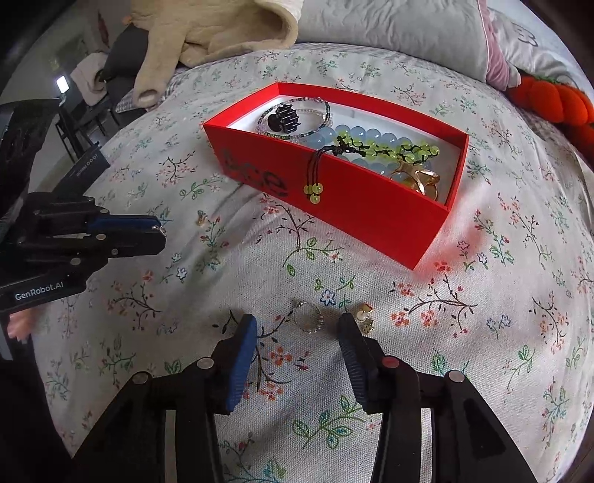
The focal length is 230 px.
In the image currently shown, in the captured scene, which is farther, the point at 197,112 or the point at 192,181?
the point at 197,112

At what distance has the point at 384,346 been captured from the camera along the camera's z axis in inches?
4.26

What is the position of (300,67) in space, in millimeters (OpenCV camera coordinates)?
(4, -368, 318)

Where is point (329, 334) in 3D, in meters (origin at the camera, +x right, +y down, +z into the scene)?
(0.017, 0.038, 0.115)

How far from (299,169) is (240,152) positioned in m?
0.054

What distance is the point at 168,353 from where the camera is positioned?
0.370 feet

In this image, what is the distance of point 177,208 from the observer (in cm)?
18.2

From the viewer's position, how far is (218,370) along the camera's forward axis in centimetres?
6.9

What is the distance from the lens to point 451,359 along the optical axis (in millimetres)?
97

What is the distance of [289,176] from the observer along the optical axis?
135 mm

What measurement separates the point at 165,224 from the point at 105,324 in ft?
0.334

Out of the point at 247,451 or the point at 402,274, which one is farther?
the point at 402,274

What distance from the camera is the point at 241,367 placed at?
0.249 ft

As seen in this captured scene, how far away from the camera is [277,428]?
3.53 inches

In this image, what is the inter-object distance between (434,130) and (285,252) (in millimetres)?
137

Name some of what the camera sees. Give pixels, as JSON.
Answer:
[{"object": "small beaded ring", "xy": [307, 315]}]

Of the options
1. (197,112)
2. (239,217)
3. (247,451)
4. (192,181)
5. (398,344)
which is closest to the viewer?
(247,451)

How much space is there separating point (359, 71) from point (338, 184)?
13.46 inches
